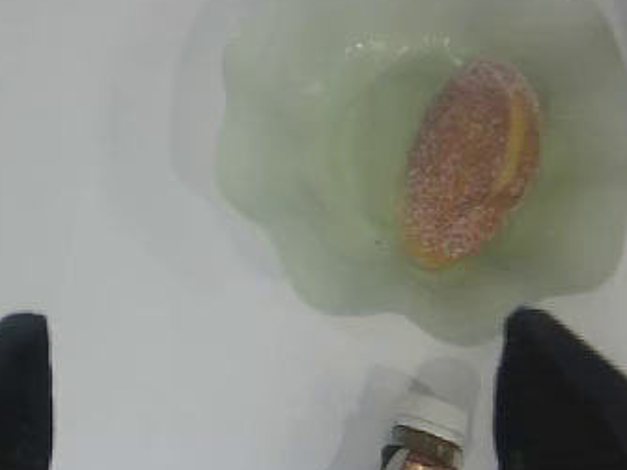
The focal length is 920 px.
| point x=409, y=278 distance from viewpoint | 48.1 centimeters |
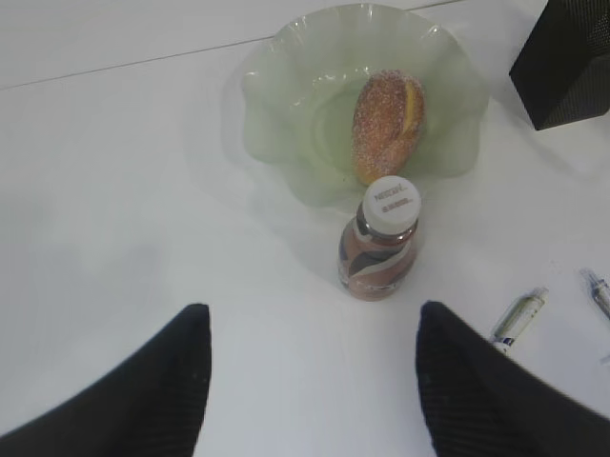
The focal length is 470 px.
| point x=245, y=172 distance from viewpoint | 45.5 centimeters |
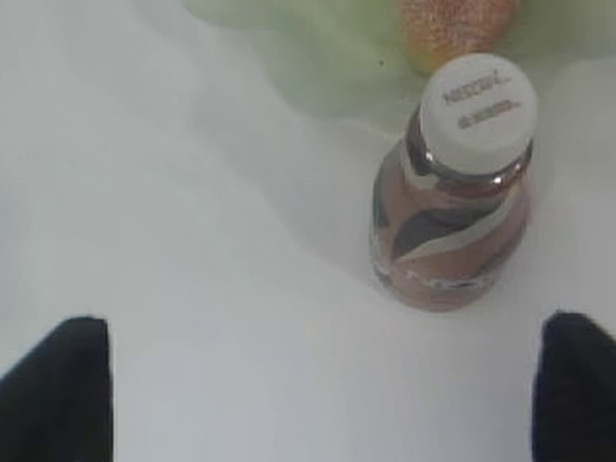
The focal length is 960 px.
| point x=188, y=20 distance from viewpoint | 45.2 centimeters |
